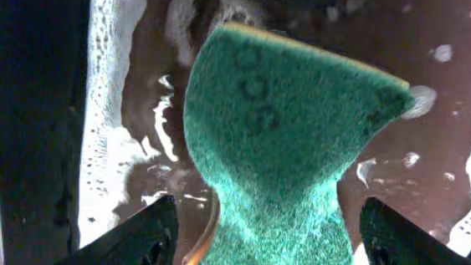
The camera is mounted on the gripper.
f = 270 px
sideways move needed to align with the green sponge?
0.7 cm to the right
